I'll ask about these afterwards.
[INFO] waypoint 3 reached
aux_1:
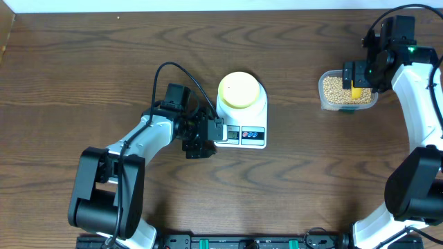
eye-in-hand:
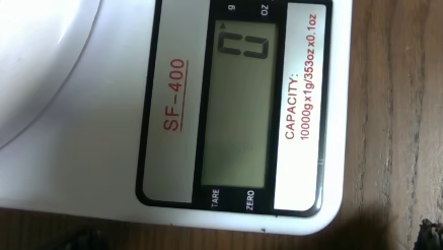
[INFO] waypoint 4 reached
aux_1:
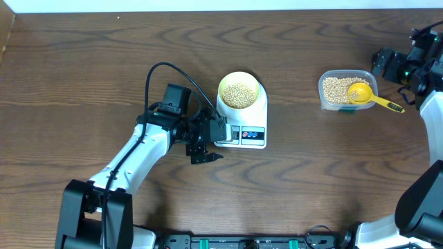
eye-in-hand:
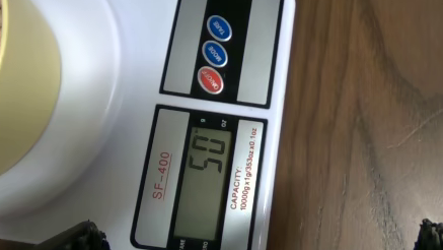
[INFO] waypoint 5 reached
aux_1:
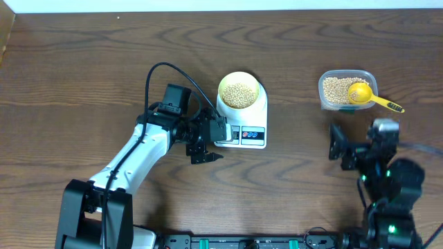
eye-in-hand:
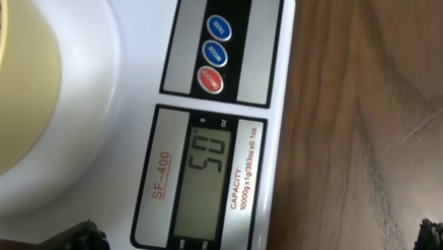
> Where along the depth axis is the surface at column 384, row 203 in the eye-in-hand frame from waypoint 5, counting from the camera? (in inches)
6.2in
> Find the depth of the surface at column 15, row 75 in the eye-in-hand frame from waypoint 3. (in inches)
4.0in
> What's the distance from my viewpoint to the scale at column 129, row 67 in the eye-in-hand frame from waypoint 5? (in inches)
6.9in
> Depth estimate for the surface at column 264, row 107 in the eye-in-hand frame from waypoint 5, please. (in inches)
6.5in
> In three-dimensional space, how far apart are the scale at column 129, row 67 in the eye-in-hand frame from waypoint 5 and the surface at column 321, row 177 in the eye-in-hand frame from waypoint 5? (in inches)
4.5in
